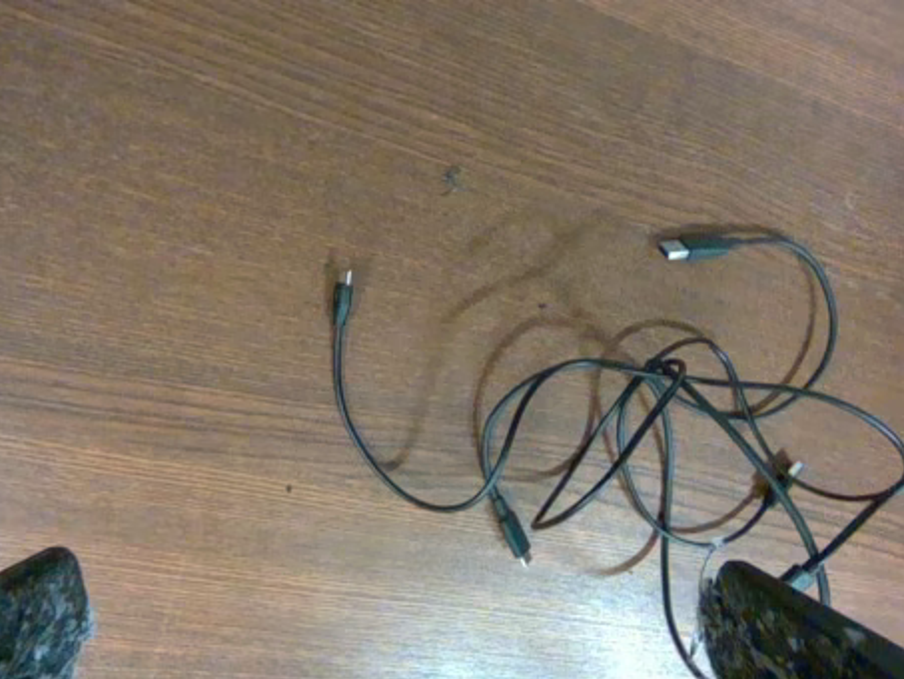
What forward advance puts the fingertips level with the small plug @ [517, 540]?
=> 0.21 m
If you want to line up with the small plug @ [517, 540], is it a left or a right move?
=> Right
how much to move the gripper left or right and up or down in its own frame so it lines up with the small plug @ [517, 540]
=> Right 0.06 m; down 0.18 m
